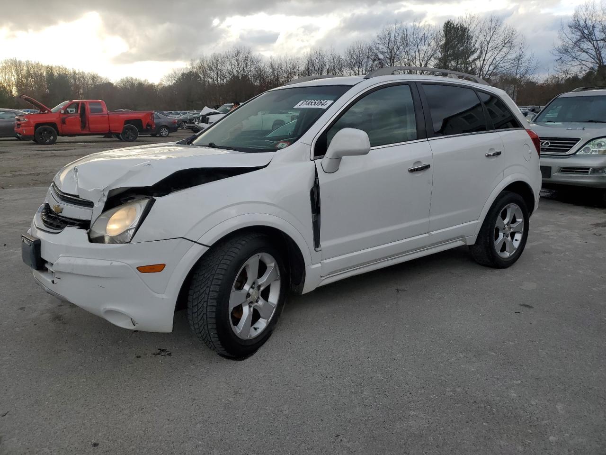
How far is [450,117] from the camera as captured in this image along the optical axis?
3957mm

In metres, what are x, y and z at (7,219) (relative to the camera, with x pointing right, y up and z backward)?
(-3.91, 0.11, -6.20)

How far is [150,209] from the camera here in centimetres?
250

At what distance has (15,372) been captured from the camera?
2709 mm

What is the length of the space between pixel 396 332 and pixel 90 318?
219 cm

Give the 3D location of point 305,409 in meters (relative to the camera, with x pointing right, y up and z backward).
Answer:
(0.01, -0.93, -2.40)

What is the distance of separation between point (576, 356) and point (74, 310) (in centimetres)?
347

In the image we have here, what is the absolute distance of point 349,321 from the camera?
11.1 feet

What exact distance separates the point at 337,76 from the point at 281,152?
143 centimetres

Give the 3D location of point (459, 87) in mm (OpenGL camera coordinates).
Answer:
(1383, 1232, -4148)

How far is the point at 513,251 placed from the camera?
14.9 ft

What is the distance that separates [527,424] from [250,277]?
166cm

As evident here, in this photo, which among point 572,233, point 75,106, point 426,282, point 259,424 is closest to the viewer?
point 259,424

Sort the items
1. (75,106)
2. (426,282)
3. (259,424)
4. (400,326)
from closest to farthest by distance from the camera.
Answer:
(259,424) < (400,326) < (426,282) < (75,106)

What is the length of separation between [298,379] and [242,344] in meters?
0.40

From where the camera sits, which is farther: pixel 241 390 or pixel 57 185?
pixel 57 185

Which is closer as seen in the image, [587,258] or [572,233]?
[587,258]

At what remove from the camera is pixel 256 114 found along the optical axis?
3.86 meters

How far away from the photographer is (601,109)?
8.09 meters

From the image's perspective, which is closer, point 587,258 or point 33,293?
point 33,293

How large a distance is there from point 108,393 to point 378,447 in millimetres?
1451

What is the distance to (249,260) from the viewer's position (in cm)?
281

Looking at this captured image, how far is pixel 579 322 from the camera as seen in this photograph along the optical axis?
3.39 meters
